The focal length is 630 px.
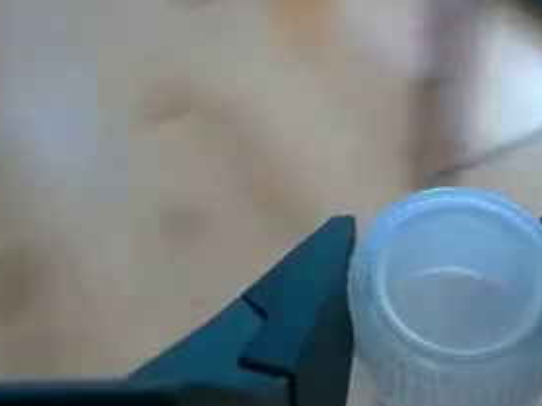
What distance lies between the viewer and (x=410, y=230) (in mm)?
96

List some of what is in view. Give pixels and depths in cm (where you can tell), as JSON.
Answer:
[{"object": "white cap", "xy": [459, 282], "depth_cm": 9.1}, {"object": "clear medicine bottle", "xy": [459, 323]}]

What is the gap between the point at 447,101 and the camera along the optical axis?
0.344 m

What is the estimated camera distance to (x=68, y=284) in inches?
10.69

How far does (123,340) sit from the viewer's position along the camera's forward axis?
252 millimetres

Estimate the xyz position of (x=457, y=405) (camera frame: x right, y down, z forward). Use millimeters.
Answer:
(27, 29, 91)

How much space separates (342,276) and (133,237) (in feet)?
0.696

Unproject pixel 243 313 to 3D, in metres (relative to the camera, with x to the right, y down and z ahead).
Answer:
(-0.003, 0.012, 0.074)

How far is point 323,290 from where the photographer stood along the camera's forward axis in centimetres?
7.8

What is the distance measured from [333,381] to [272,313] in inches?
0.55

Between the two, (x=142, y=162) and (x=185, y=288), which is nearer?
(x=185, y=288)

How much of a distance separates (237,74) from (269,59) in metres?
0.023

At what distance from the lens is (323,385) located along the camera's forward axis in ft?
0.247

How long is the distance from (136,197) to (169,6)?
16.8cm

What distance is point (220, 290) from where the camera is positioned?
0.265m

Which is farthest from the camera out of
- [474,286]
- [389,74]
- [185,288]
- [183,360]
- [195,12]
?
[195,12]

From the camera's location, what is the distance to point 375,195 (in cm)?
29.7

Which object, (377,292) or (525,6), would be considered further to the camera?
(525,6)
